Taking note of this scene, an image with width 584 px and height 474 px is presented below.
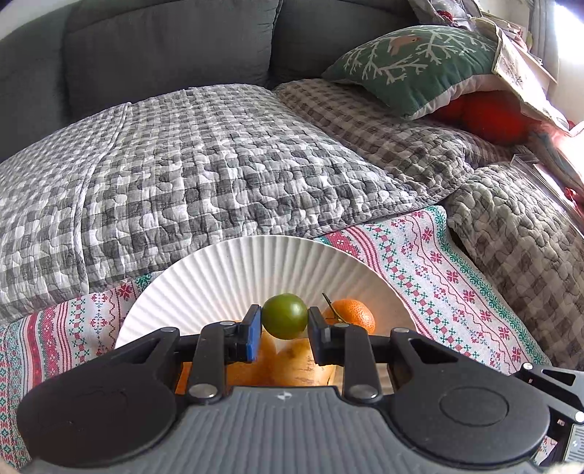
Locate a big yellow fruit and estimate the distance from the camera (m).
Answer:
[292, 361], 0.149 m

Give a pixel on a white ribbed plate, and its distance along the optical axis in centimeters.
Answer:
[219, 269], 21.8 centimeters

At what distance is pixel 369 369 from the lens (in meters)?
0.071

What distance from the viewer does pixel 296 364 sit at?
0.147 meters

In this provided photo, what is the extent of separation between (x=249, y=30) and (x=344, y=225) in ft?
1.956

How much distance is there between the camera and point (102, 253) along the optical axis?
0.225m

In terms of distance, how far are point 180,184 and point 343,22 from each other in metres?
0.716

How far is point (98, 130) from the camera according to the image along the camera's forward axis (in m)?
0.411

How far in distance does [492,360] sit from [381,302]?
5.26 inches

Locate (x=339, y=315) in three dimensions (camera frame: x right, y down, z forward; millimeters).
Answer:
(36, 43, 171)

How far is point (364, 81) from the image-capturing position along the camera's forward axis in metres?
0.422

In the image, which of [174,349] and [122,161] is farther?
[122,161]

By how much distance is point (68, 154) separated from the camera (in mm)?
336

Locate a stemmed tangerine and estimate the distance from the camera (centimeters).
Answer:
(352, 315), 16.9 centimeters

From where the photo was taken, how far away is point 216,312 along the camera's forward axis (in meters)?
0.206

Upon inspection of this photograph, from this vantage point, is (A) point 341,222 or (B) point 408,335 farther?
(A) point 341,222

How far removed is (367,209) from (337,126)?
24.6 centimetres

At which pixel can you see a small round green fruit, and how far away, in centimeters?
(285, 310), 14.5 centimeters

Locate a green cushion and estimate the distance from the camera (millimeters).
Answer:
(412,65), 327 millimeters

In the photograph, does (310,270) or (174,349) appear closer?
(174,349)

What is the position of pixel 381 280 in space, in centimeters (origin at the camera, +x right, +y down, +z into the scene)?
(7.5, 2.4, 20.0)

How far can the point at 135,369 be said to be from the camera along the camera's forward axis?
6.4 cm
